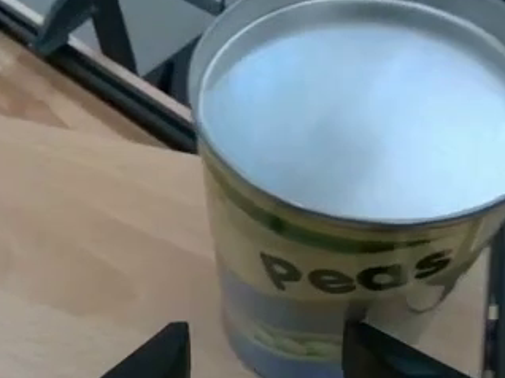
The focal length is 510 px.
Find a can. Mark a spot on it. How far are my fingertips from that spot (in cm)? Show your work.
Where the fingertips would meet: pixel (271, 341), depth ≈ 10.9 cm
Can: pixel (381, 83), depth ≈ 10.2 cm
Ahead = object depth - fingertip depth = 10.2 - 10.9 = -0.7 cm
Right of the fingertips ≈ 2.1 cm
Down from the fingertips ≈ -5.3 cm
Total distance = sqrt(ahead^2 + right^2 + down^2) = sqrt((-0.7)^2 + 2.1^2 + (-5.3)^2) = 5.7 cm
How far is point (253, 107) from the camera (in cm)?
10.0
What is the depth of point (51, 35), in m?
0.46
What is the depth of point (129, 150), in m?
0.22
